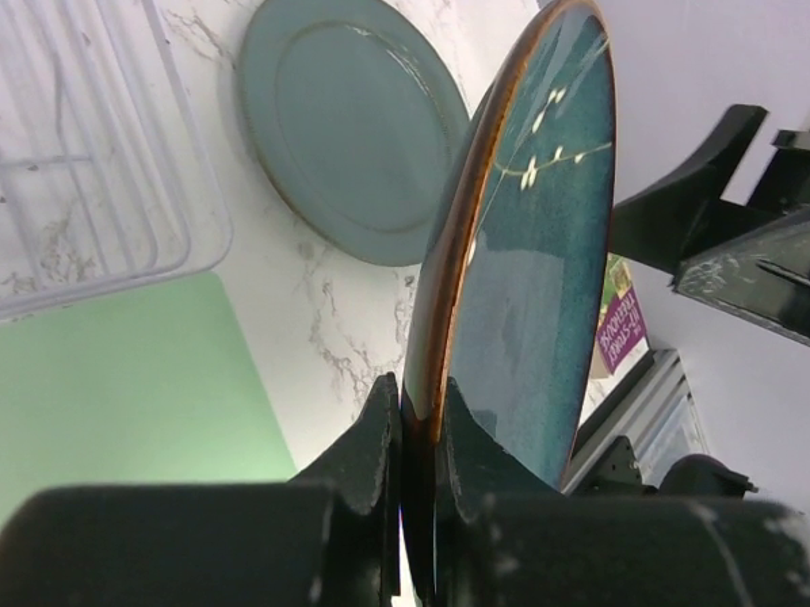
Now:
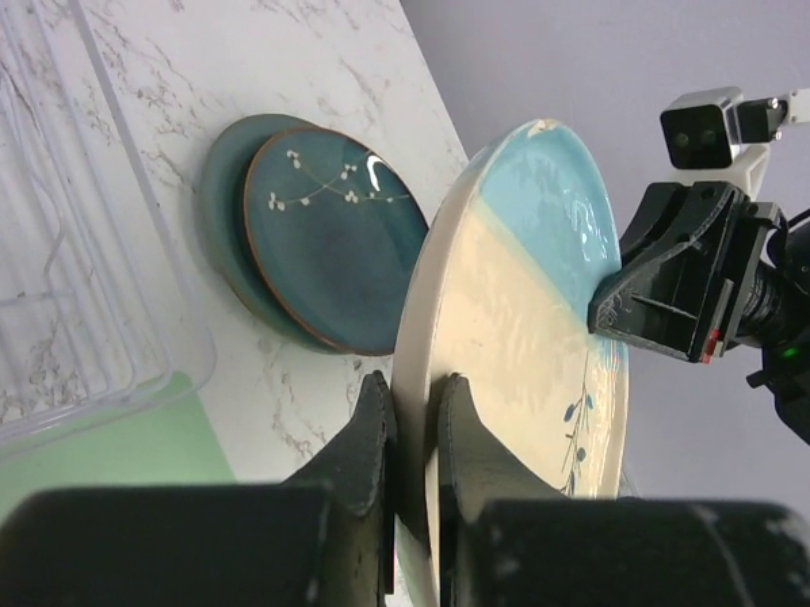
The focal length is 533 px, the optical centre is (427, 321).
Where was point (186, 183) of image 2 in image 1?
[225, 57]
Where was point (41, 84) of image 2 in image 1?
out of view
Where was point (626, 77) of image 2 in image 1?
out of view
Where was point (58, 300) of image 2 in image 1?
[76, 175]
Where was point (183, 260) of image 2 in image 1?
[218, 145]
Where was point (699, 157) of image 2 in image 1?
moved
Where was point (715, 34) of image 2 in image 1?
out of view
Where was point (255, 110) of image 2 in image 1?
out of view
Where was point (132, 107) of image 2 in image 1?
out of view
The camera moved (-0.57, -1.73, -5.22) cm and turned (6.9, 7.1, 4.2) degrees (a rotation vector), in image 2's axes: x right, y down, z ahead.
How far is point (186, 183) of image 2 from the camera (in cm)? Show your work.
Same point in image 1: (225, 57)
Lens distortion: small
With the camera's turn undone = (225, 57) rotated by (-6.9, -7.1, -4.2) degrees = (141, 138)
Parallax in x = 141 - 186 = -45 px
Pixels from centre = 141 - 427 = -286 px
Depth = (focal length * move right - pixels from centre * move ahead) / parallax = (533 * (-0.57) - (-286) * (-5.22)) / (-45) = (-303.81 - 1492.92) / (-45) = -1796.73 / (-45) = 39.9 cm
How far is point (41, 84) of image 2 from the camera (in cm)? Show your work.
Same point in image 1: out of view, so can't triangulate
Estimated depth: about 34.3 cm
